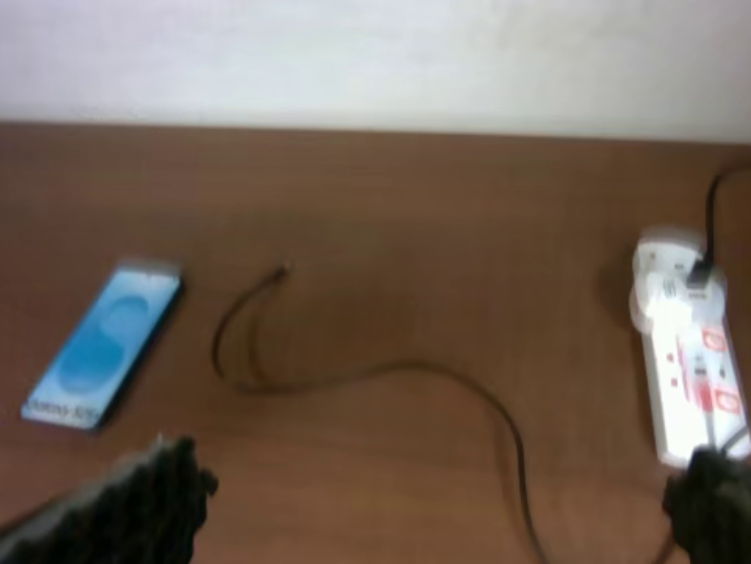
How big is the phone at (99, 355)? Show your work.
Physical size ~ 16.9 cm
Edge pixels: (55, 423), (160, 265)
Apparent size = sqrt((160 - 55)**2 + (423 - 265)**2) = 190 px
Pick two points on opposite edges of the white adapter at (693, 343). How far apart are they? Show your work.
Physical size ~ 7.3 cm
Edge pixels: (645, 351), (728, 338)
Apparent size = sqrt((728 - 645)**2 + (351 - 338)**2) = 84 px
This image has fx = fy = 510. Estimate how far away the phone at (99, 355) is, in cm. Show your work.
Distance = focal length * physical size / apparent size = 510 * 16.9 / 190 = 45.4 cm
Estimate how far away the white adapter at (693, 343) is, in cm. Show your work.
Distance = focal length * physical size / apparent size = 510 * 7.3 / 84 = 44.3 cm
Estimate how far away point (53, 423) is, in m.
0.42
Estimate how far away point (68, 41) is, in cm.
57.9
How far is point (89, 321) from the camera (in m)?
0.47
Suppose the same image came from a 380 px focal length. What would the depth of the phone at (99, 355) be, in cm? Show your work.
Distance = focal length * physical size / apparent size = 380 * 16.9 / 190 = 33.8 cm
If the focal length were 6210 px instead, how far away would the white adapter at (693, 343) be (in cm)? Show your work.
Distance = focal length * physical size / apparent size = 6210 * 7.3 / 84 = 539.7 cm
